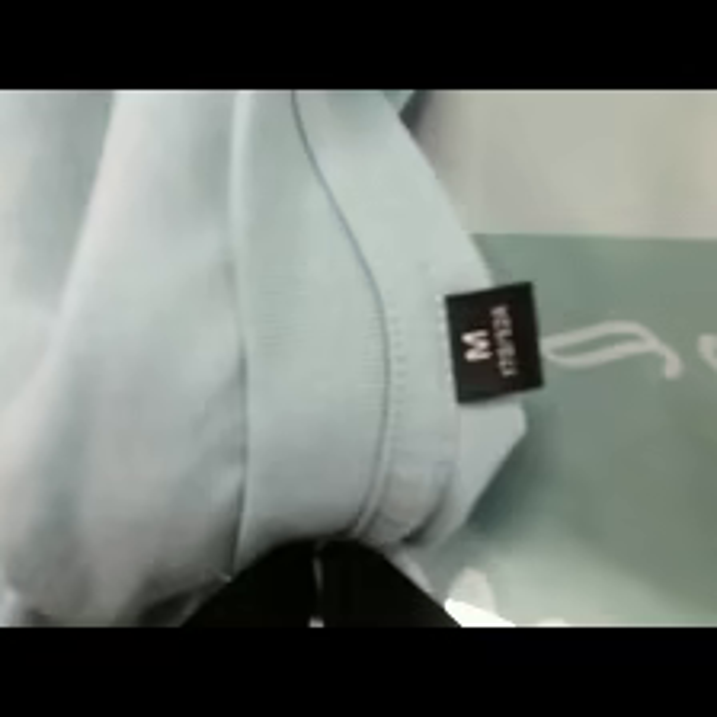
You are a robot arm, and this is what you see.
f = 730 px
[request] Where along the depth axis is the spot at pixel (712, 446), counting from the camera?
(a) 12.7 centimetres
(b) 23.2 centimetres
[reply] (a) 12.7 centimetres
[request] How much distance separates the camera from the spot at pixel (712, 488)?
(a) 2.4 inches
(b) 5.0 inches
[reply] (b) 5.0 inches
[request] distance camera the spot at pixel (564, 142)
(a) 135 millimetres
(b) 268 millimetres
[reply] (a) 135 millimetres
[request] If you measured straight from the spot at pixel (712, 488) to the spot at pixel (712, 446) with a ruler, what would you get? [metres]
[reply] 0.007 metres
